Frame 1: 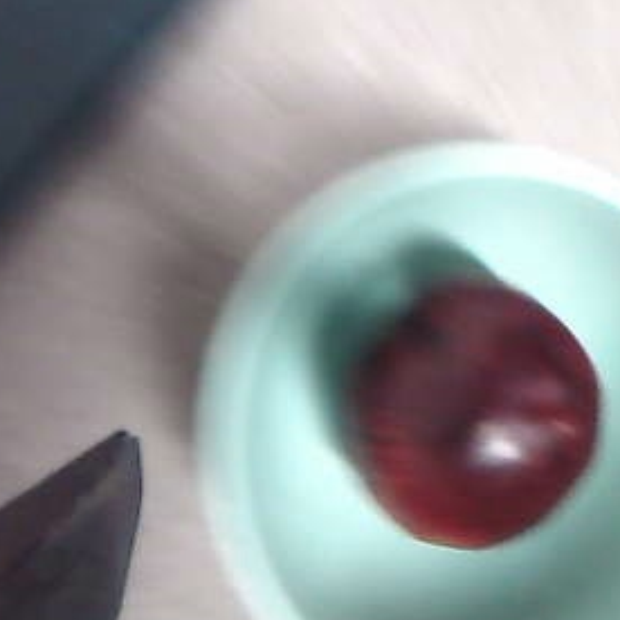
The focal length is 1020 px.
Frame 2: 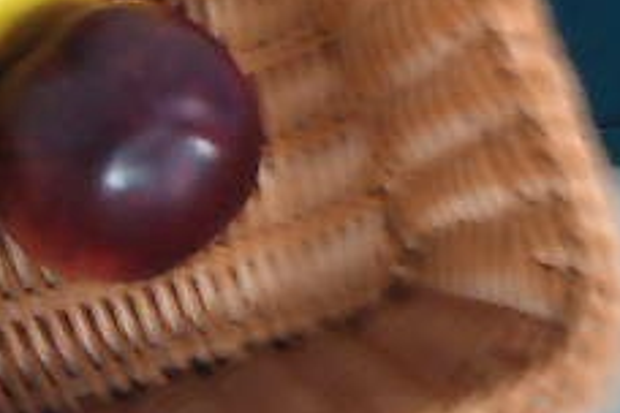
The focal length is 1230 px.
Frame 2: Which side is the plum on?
left

